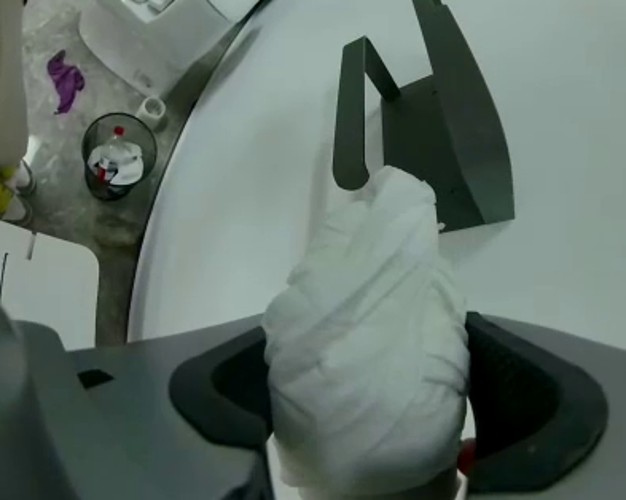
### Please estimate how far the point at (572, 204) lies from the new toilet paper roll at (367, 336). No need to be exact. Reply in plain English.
Measured in 3D, the distance from the point at (572, 204) to the new toilet paper roll at (367, 336) is 14 centimetres.

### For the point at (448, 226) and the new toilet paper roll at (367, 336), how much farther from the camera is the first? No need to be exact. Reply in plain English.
Relative to the new toilet paper roll at (367, 336), the point at (448, 226) is further back by 6 centimetres.

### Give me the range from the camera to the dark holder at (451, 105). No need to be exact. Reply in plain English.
The distance from the camera to the dark holder at (451, 105) is 8 centimetres.

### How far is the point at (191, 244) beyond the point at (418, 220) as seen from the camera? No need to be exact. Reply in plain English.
With the point at (418, 220) set to zero depth, the point at (191, 244) sits at 39 centimetres.

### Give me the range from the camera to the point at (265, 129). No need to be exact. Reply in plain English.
The camera sees the point at (265, 129) at a depth of 40 centimetres.

